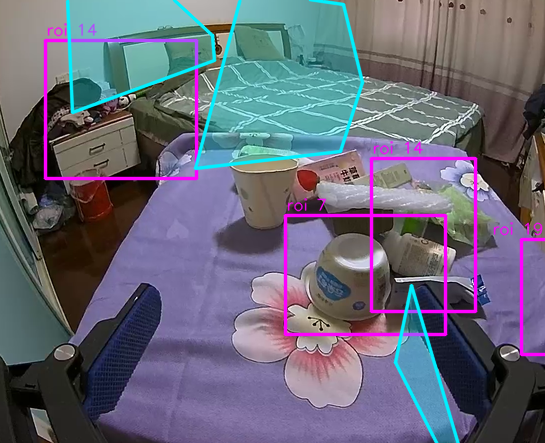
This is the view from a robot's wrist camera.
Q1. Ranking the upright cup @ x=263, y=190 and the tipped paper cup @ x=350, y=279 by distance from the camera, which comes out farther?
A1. Comparing the upright cup @ x=263, y=190 with the tipped paper cup @ x=350, y=279, the object at greater depth is the upright cup.

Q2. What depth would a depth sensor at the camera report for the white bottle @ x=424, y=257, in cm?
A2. The z-distance from the camera to the white bottle @ x=424, y=257 is 29.6 cm.

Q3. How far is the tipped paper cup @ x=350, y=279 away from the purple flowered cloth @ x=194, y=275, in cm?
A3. The direct distance between the tipped paper cup @ x=350, y=279 and the purple flowered cloth @ x=194, y=275 works out to 17.0 cm.

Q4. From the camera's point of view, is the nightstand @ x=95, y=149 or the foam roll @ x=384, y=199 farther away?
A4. Depth comparison of the foam roll @ x=384, y=199 and the nightstand @ x=95, y=149: the farther is the nightstand.

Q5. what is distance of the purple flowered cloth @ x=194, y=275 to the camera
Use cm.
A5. The purple flowered cloth @ x=194, y=275 is at a depth of 33.6 cm.

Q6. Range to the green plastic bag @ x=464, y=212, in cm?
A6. The green plastic bag @ x=464, y=212 is at a depth of 36.7 cm.

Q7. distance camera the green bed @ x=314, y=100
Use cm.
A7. The green bed @ x=314, y=100 lies at roughly 169.1 cm from the camera.

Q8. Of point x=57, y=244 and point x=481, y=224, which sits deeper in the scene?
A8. Between point x=57, y=244 and point x=481, y=224, the one lying at greater depth is point x=57, y=244.

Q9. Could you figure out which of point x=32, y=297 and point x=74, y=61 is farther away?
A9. Depth comparison of point x=32, y=297 and point x=74, y=61: the farther is point x=74, y=61.

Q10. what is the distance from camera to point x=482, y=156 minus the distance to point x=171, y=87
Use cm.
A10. Subtracting the depth of point x=171, y=87 from that of point x=482, y=156 gives 65.3 cm.

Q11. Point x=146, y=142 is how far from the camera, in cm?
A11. The camera depth at point x=146, y=142 is 183.8 cm.

